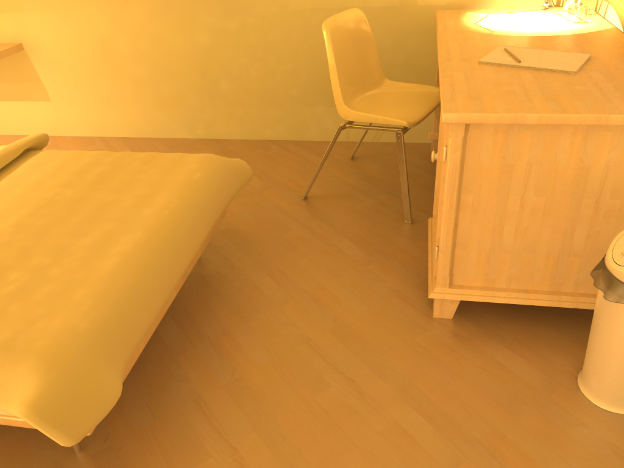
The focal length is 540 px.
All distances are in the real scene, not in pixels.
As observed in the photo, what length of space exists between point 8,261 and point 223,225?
1.03 m

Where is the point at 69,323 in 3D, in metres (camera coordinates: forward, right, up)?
(1.23, -0.55, -0.20)

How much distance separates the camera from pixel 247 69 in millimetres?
2992

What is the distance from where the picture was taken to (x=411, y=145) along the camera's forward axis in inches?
119

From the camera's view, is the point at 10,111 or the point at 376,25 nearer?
the point at 376,25

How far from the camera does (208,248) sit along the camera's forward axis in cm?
224

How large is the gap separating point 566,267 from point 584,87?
0.53m

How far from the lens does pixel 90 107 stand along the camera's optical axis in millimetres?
3294

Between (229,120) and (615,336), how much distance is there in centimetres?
240

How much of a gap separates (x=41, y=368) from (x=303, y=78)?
222 cm

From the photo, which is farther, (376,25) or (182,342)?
(376,25)

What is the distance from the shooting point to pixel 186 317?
73.9 inches

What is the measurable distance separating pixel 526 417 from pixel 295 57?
2156 millimetres

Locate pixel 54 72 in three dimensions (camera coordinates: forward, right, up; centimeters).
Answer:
(321, -153, 96)

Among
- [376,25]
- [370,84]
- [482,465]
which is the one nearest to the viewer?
[482,465]

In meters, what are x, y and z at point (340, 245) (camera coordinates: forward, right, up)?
(2.21, 0.12, -0.05)

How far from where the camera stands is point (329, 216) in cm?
241

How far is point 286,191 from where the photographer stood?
2632 millimetres

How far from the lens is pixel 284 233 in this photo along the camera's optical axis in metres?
2.31

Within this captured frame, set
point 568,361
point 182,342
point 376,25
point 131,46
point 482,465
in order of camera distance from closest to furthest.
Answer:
point 482,465
point 568,361
point 182,342
point 376,25
point 131,46

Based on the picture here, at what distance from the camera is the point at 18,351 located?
3.83ft

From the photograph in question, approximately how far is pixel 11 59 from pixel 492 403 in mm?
3234

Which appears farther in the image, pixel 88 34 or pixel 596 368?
pixel 88 34
